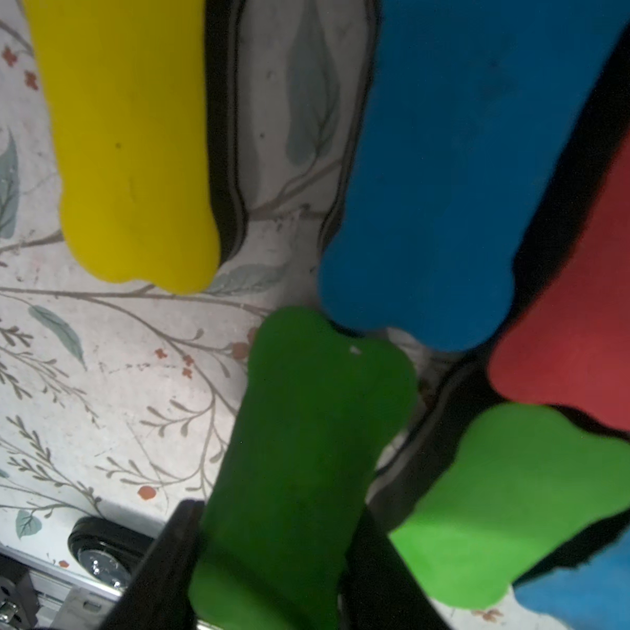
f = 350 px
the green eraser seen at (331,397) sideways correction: right: 0.014m
